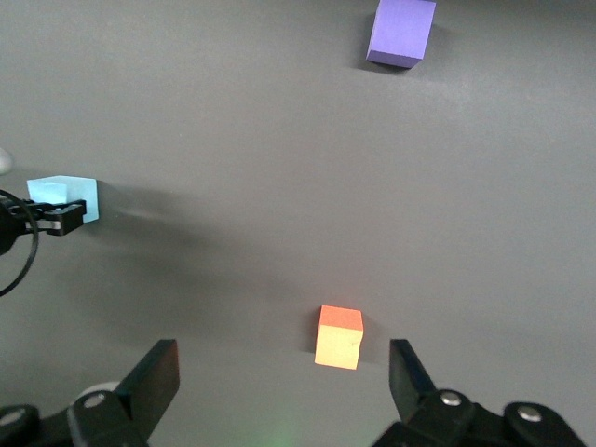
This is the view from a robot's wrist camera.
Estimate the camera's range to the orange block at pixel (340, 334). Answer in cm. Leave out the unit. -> 49
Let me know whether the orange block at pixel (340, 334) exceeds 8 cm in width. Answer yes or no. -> no
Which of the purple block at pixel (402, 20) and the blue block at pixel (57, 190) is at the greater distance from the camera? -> blue block
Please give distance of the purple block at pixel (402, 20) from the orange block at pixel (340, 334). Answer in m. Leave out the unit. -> 0.40
